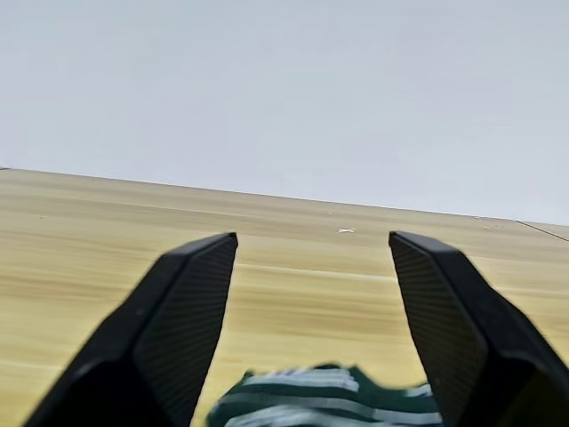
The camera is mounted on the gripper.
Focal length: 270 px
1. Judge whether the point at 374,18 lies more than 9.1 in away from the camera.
yep
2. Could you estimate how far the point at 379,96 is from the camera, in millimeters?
522 mm
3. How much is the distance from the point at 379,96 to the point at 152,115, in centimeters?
44.4 cm
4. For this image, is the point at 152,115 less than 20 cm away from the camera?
nope
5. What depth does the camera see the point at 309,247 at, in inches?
17.8 in
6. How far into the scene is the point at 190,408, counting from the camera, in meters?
0.068 m
